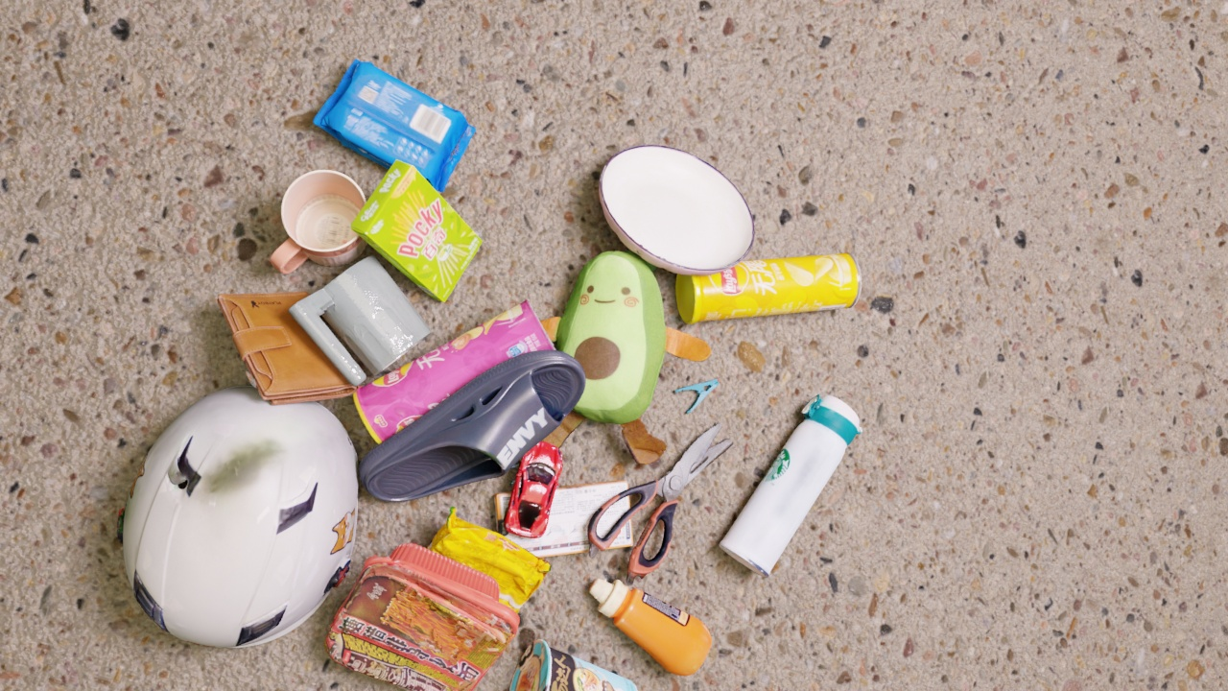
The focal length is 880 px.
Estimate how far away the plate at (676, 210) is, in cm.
101.8
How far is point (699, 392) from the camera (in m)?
1.046
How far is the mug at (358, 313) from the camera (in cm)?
92.4
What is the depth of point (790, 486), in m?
1.006
